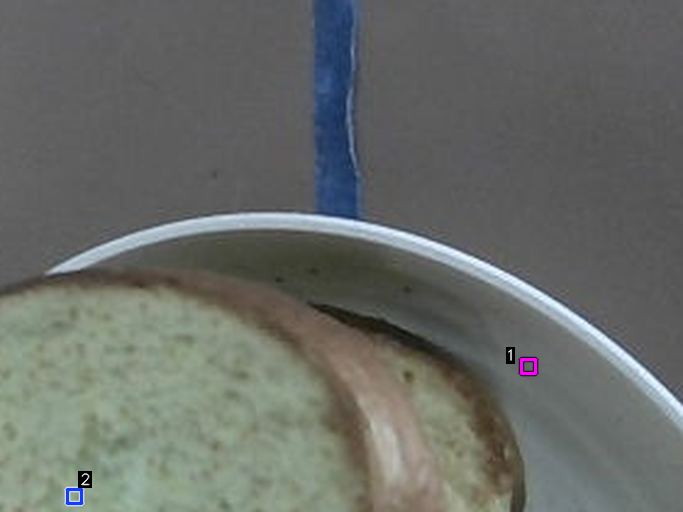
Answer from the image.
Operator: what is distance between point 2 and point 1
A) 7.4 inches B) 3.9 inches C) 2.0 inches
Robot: B) 3.9 inches
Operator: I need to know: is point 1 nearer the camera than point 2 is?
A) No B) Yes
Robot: A) No
